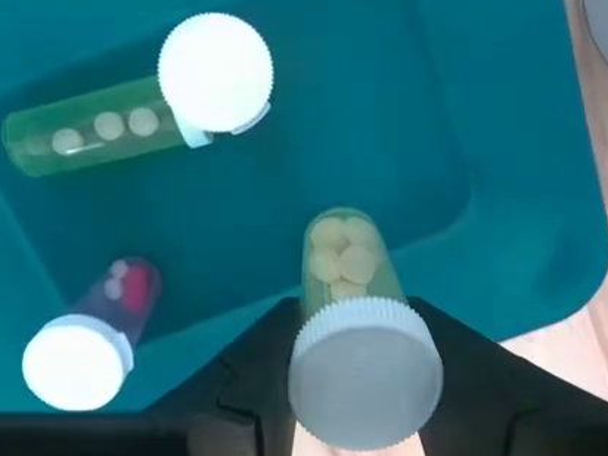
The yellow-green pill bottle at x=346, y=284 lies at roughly 9.2 centimeters from the camera.
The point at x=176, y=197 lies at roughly 18.1 centimeters from the camera.
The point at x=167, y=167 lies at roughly 17.8 centimeters from the camera.
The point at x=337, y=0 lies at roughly 16.6 centimeters from the camera.
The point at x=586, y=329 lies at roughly 20.6 centimeters from the camera.
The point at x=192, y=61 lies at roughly 10.9 centimeters from the camera.
